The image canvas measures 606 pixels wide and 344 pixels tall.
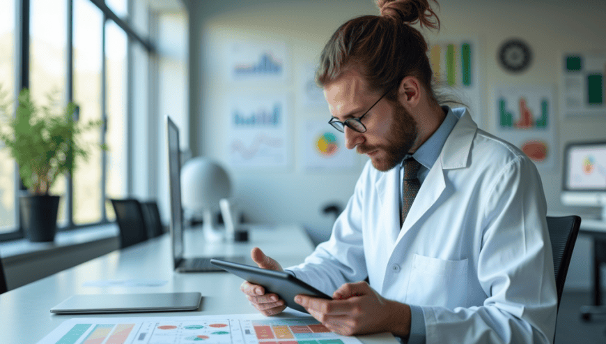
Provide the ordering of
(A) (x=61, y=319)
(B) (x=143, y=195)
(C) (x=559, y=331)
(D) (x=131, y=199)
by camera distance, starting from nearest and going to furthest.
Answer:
(A) (x=61, y=319) → (D) (x=131, y=199) → (C) (x=559, y=331) → (B) (x=143, y=195)

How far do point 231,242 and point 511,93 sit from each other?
127 inches

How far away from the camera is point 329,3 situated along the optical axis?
4.55 metres

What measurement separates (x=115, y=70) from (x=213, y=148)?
108cm

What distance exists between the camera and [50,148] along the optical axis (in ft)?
7.12

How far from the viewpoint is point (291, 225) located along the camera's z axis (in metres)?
3.88

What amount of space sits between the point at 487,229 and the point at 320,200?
139 inches

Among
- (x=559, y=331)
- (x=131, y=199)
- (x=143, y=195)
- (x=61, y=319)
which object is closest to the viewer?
(x=61, y=319)

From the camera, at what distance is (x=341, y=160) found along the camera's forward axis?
4538mm

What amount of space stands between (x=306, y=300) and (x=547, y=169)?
4362 mm

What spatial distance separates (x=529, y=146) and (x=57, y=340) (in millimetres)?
4573

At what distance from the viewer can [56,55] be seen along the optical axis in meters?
2.87

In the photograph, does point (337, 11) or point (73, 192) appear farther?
point (337, 11)

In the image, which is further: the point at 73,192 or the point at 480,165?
the point at 73,192

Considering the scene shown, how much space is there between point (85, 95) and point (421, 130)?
2630mm

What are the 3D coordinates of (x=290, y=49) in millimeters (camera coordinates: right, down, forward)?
(-108, -1095, 4524)

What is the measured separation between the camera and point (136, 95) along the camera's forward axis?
4365 mm

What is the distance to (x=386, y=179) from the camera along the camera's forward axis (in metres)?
1.36

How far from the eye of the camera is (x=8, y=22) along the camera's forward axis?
243cm

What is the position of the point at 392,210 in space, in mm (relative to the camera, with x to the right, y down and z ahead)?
(226, 97, 1273)

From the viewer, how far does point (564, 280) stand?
1066mm

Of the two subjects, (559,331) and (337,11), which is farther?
(337,11)

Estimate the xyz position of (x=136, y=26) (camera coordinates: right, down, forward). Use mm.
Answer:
(-1408, -1223, 4289)
